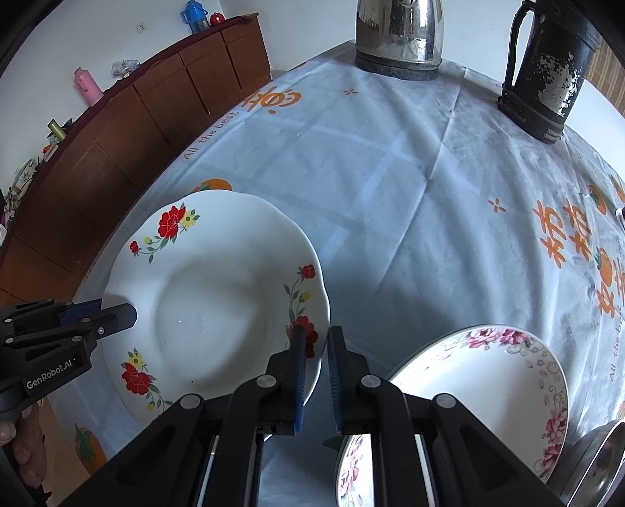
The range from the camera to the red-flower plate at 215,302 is 16.8 centimeters.
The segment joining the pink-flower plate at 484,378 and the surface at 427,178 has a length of 18.6 centimeters.
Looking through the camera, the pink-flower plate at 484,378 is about 12.5 centimeters away.
